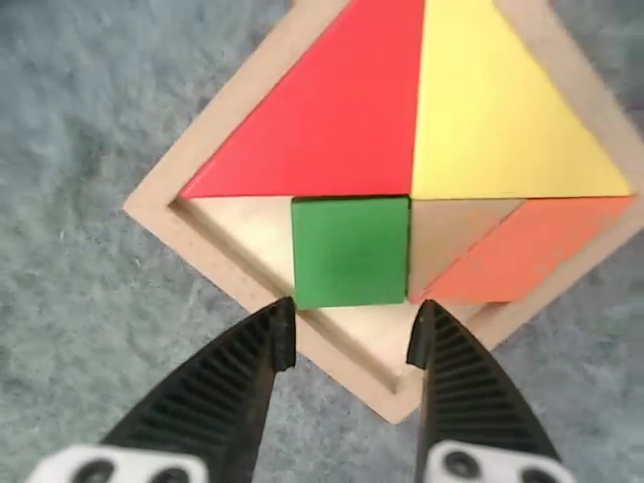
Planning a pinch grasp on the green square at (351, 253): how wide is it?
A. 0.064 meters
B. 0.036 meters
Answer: B
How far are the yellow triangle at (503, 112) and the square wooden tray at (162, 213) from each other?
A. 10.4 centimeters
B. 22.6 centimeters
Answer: A
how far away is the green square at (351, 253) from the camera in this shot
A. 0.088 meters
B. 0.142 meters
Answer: B
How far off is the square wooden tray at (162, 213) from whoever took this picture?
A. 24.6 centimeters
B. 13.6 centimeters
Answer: B
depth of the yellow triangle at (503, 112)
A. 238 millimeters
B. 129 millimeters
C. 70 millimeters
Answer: B
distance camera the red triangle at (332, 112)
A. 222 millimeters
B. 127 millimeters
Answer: B
